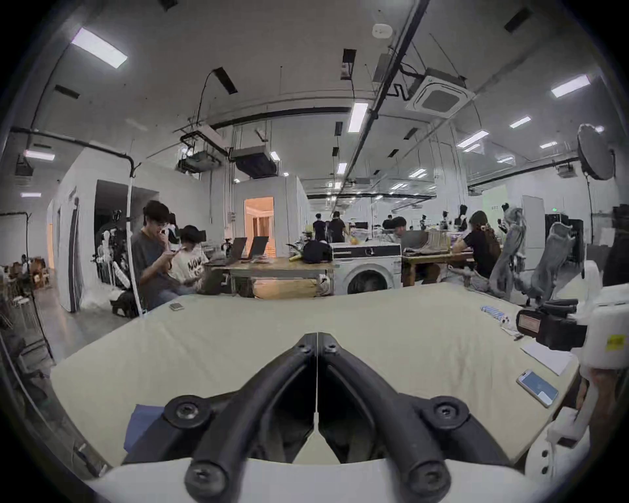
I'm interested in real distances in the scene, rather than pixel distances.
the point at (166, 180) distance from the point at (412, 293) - 5899 millimetres.
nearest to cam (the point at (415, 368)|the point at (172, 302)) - The point at (415, 368).
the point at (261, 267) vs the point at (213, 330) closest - The point at (213, 330).
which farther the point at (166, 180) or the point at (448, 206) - The point at (448, 206).
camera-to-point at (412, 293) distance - 1053 millimetres.
